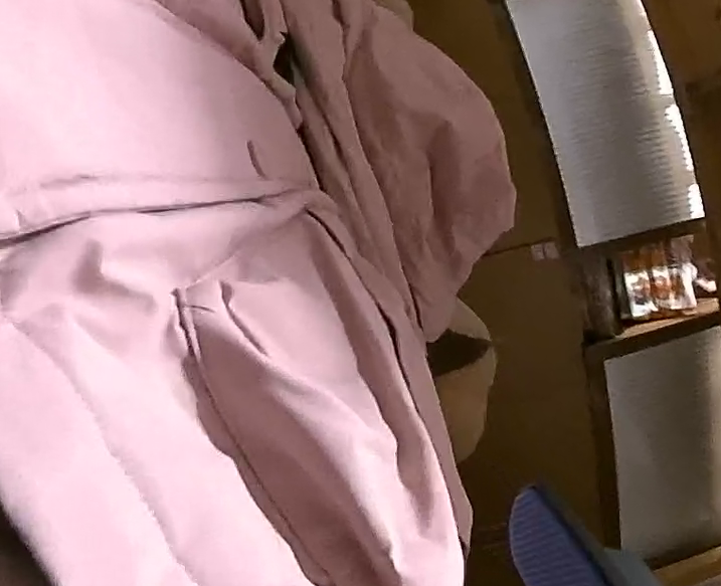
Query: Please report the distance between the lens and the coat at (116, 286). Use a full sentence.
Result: The depth of the coat at (116, 286) is 11.5 centimetres.
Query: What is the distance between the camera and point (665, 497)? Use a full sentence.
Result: The picture puts point (665, 497) at a depth of 162.1 centimetres.
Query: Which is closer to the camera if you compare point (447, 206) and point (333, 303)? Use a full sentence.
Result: Of point (447, 206) and point (333, 303), the camera is closer to point (333, 303).
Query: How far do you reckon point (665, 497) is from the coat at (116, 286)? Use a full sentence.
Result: The 3D distance between point (665, 497) and the coat at (116, 286) comes to 188.9 centimetres.
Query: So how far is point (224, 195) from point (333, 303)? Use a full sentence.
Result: The vector from point (224, 195) to point (333, 303) has a length of 5.3 centimetres.
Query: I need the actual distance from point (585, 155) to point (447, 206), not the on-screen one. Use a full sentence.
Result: From point (585, 155) to point (447, 206) it is 121.6 centimetres.
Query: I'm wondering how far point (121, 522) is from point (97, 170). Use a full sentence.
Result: The direct distance between point (97, 170) and point (121, 522) works out to 7.2 centimetres.
